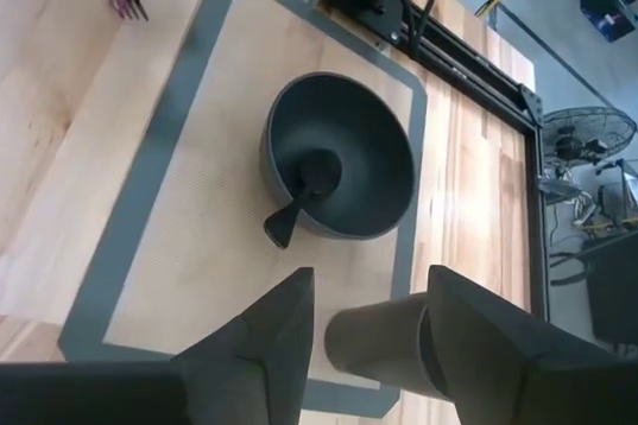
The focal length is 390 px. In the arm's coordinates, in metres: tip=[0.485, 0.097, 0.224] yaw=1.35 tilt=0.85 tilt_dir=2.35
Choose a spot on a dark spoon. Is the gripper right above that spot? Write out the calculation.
Dark spoon: at (321, 164)
Going straight down, the gripper lands at: (193, 323)
Error right in the image: about 0.097 m
Error up in the image: about 0.150 m
Image right, in the arm's axes = (cos(yaw), sin(yaw)) = (cos(1.35), sin(1.35)) = (0.219, 0.976)
Image up, in the arm's axes = (-sin(yaw), cos(yaw)) = (-0.976, 0.219)
Move = error right * image right + error up * image up = 0.097 * (0.219, 0.976) + 0.150 * (-0.976, 0.219) = (-0.125, 0.128) m
Goal = tip + move = (0.485, 0.097) + (-0.125, 0.128) = (0.360, 0.225) m
Length of the move = sqrt((-0.125)^2 + 0.128^2) = 0.179 m
Lined up (within 0.02 m)? 0.179 >= 0.02, so no
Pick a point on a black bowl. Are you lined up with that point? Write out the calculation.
Black bowl: at (329, 114)
Going straight down, the gripper lands at: (193, 323)
Error right in the image: about 0.095 m
Error up in the image: about 0.197 m
Image right, in the arm's axes = (cos(yaw), sin(yaw)) = (cos(1.35), sin(1.35)) = (0.219, 0.976)
Image up, in the arm's axes = (-sin(yaw), cos(yaw)) = (-0.976, 0.219)
Move = error right * image right + error up * image up = 0.095 * (0.219, 0.976) + 0.197 * (-0.976, 0.219) = (-0.171, 0.136) m
Goal = tip + move = (0.485, 0.097) + (-0.171, 0.136) = (0.314, 0.233) m
Length of the move = sqrt((-0.171)^2 + 0.136^2) = 0.218 m
Lined up (within 0.02 m)? 0.218 >= 0.02, so no
